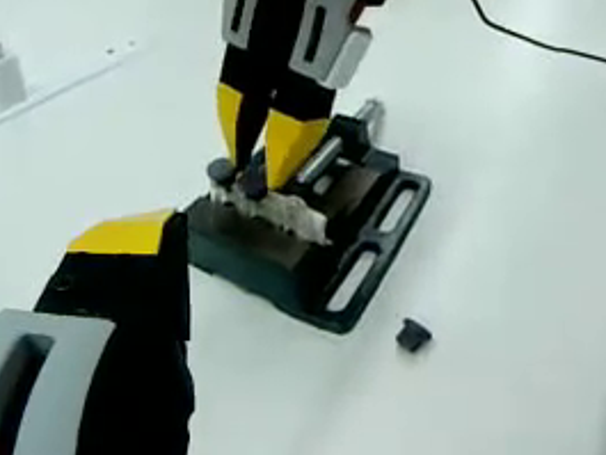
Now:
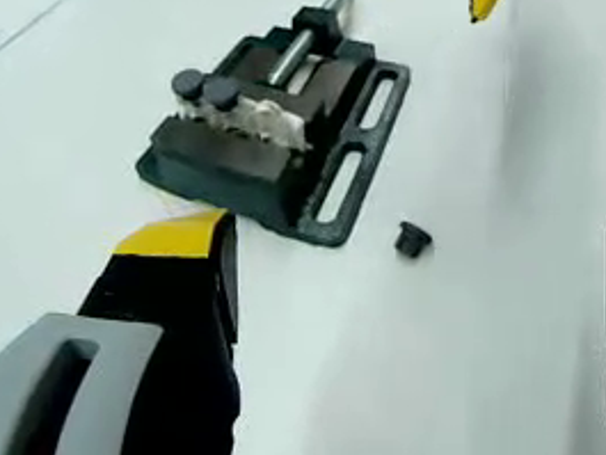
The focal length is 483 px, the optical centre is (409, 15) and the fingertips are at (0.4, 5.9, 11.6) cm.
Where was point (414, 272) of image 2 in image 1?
[415, 364]
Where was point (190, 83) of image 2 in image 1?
[224, 170]
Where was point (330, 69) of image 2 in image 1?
[356, 175]
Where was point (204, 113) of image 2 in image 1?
[235, 198]
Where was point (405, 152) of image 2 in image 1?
[418, 257]
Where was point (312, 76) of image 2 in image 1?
[338, 179]
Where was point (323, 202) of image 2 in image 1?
[335, 293]
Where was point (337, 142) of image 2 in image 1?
[355, 241]
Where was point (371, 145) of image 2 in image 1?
[387, 247]
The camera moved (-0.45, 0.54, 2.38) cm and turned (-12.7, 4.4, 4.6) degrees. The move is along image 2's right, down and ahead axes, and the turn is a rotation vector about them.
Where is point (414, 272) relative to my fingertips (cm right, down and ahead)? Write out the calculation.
In image 1: (415, 364)
Lens distortion: too large to triangulate
Estimated depth: about 21.1 cm
Right of the camera: about 0.2 cm
Down from the camera: about 12.5 cm
From the fingertips = (right, down, depth) - fingertips = (0.2, 12.5, 21.1) - (0.4, 5.9, 11.6) = (-0.2, 6.6, 9.5) cm
If I closed now, would that point be between the fingertips? no
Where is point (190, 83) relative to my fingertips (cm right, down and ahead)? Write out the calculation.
In image 1: (224, 170)
Lens distortion: too large to triangulate
Estimated depth: about 23.1 cm
Right of the camera: about -11.4 cm
Down from the camera: about 3.6 cm
From the fingertips = (right, down, depth) - fingertips = (-11.4, 3.6, 23.1) - (0.4, 5.9, 11.6) = (-11.8, -2.3, 11.5) cm
If I closed now, would that point be between the fingertips? no
